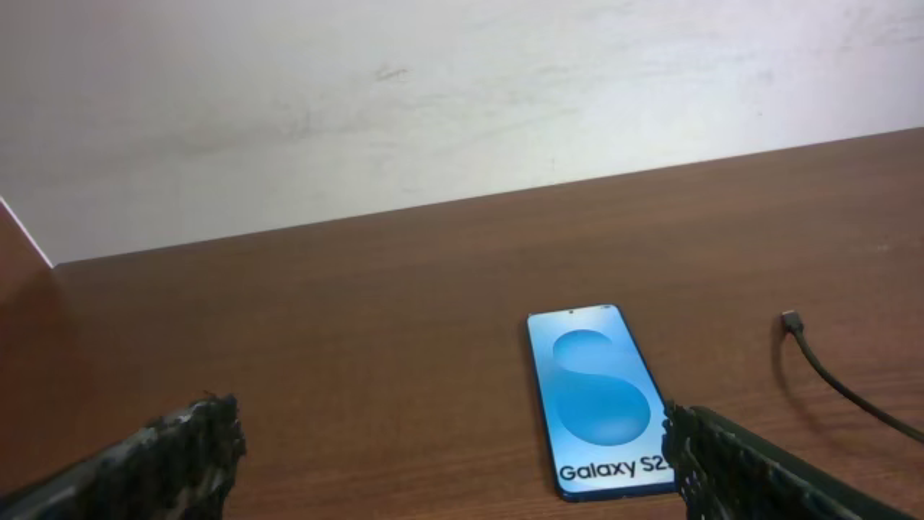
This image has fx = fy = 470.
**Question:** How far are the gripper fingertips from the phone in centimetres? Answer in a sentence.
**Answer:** The phone sits 23.8 cm from the gripper's fingertips.

